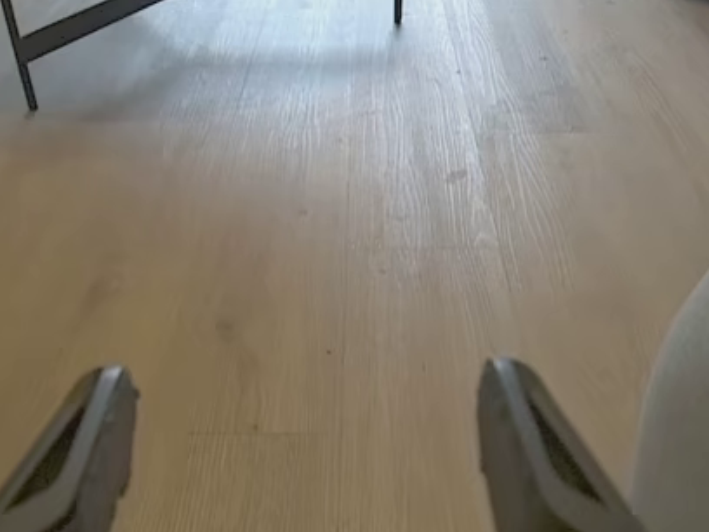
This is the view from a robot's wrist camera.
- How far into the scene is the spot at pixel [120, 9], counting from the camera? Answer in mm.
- 1474mm
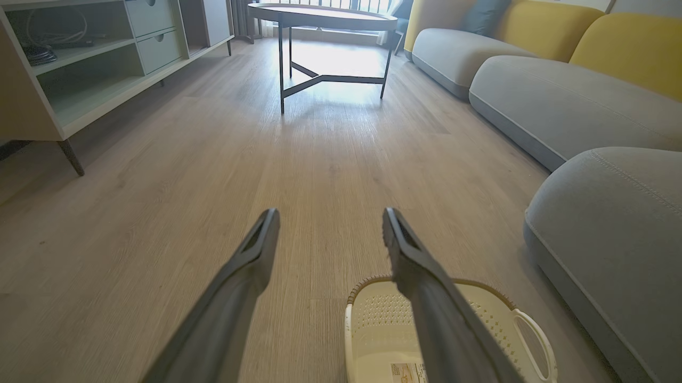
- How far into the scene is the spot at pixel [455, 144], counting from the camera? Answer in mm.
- 1241mm
